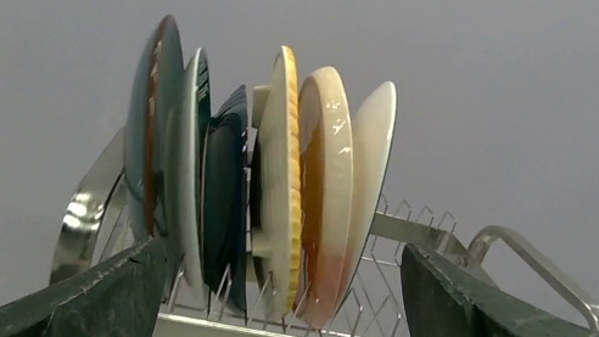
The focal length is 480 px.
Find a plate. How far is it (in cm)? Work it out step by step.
Pixel: (324, 113)
Endpoints: (323, 326), (326, 67)
Apparent span = √((326 − 323)² + (326 − 67)²) = 259 px
True span ≈ 18.6 cm
Depth = focal length × true span ÷ apparent span = 480 × 18.6 ÷ 259 = 34.5 cm
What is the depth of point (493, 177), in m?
0.69
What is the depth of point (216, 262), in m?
0.33
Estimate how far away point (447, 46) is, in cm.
60.7
